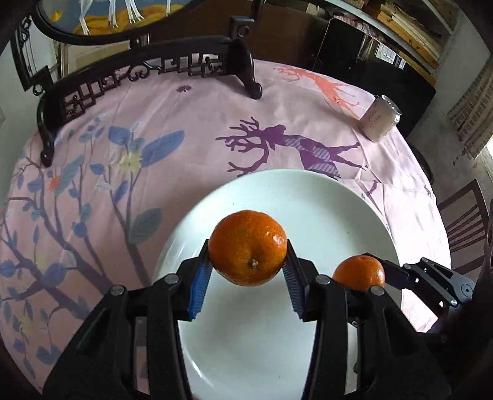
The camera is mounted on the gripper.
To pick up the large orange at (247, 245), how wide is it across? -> Around 4.3 centimetres across.
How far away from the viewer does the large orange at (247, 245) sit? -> Maybe 9.2 centimetres.
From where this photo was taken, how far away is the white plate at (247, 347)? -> Close to 12.5 centimetres.
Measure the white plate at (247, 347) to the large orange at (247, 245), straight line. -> My estimate is 11.3 centimetres.
